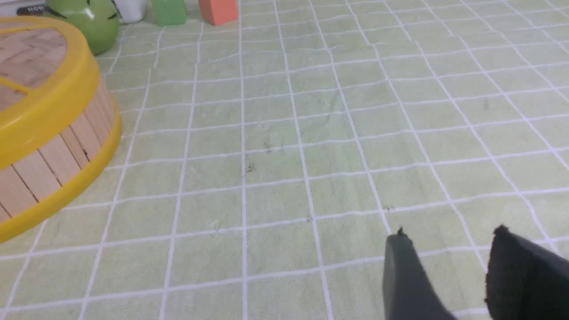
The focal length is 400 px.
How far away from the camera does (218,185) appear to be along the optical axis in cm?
30.9

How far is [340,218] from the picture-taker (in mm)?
278

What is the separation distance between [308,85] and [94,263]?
244mm

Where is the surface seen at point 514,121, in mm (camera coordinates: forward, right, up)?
(338, 185, 38)

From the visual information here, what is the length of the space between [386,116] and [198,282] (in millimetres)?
210

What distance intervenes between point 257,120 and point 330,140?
7.2 centimetres

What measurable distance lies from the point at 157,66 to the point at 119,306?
28.5 centimetres

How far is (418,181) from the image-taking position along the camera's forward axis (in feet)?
0.976

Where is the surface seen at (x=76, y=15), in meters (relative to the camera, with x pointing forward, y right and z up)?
(0.430, -0.230, 0.161)

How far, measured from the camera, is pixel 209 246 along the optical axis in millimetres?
270

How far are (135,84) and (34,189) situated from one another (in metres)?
0.173

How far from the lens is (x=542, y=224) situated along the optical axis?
0.263 m

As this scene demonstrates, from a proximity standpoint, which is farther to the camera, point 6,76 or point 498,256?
point 6,76

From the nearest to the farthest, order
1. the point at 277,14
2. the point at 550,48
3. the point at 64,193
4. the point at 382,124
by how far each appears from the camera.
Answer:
the point at 64,193 → the point at 382,124 → the point at 550,48 → the point at 277,14

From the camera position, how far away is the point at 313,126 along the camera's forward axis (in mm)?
353

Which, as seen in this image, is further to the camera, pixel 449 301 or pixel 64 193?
pixel 64 193

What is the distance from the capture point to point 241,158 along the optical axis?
329 mm

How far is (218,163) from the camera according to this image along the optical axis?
1.071 ft

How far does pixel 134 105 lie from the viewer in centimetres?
39.5

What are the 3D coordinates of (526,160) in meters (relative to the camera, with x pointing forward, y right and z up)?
(0.305, 0.176, 0.005)

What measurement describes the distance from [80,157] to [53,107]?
0.045 m

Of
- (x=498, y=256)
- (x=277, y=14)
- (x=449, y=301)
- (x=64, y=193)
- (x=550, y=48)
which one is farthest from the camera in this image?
(x=277, y=14)

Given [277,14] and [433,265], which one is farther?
[277,14]
